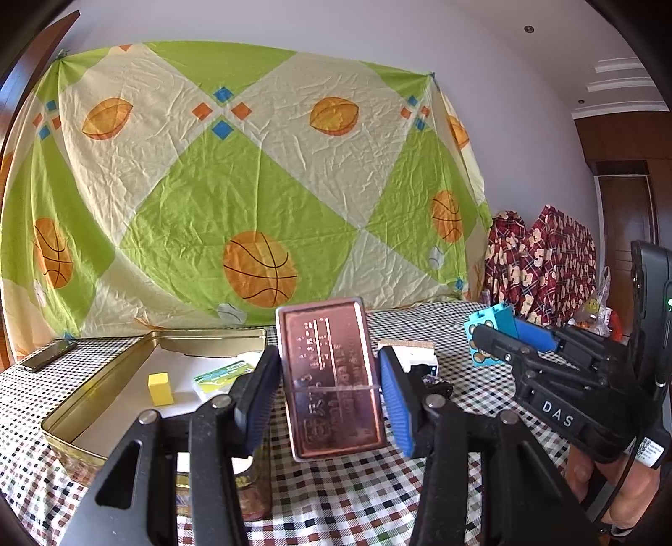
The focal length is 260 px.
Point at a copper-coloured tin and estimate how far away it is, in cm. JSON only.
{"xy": [334, 416], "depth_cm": 10.0}
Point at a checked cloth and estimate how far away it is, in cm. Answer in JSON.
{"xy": [355, 499], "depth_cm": 13.2}
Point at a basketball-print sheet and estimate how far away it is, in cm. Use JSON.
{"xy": [185, 185], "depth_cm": 42.1}
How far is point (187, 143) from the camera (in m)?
0.409
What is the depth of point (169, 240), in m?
0.427
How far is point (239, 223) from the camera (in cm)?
47.9
